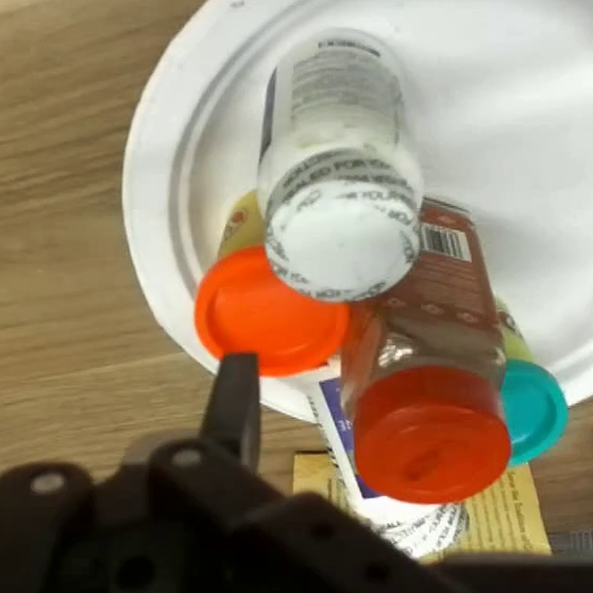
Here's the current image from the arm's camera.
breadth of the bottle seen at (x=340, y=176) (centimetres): 4.2
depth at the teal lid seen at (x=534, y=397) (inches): 10.9
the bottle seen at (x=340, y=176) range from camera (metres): 0.190
